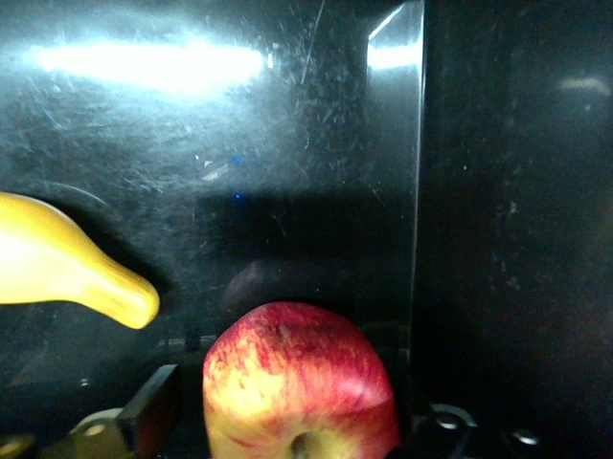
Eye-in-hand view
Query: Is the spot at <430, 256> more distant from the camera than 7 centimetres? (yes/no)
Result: yes
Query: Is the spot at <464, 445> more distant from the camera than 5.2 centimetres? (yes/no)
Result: yes
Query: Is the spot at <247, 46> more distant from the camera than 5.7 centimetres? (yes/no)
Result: yes
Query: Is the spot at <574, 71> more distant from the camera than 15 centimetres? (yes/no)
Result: no
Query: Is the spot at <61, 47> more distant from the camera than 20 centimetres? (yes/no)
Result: no
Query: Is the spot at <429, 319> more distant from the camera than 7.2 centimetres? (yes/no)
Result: yes
